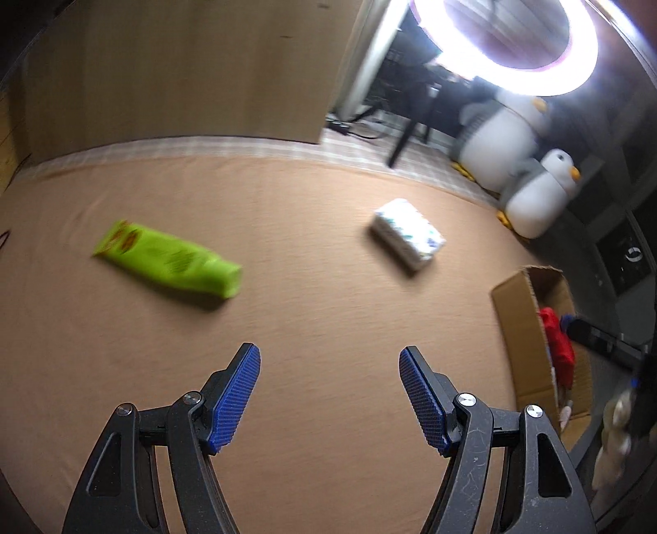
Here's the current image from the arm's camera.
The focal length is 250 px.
The range offset of the lime-green snack tube located at [166, 258] beyond the spot at pixel [423, 395] is 9.7cm.
Between the spot at pixel [118, 356] and the white printed tissue pack located at [407, 233], the nearer to the camera turns out to be the spot at pixel [118, 356].
The cardboard box located at [515, 328] lies at roughly 24.5cm from the camera.
In the real scene, the spot at pixel [419, 378] and the cardboard box located at [515, 328] are separated by 25.1cm, point to point.
The camera is separated from the spot at pixel [352, 195] by 29.2cm.
The lime-green snack tube located at [166, 258] and the white printed tissue pack located at [407, 233] sit about 22.9cm from each other.
Measured in 3D, the distance from the spot at pixel [423, 395] to the spot at pixel [322, 369] is 12.0cm.
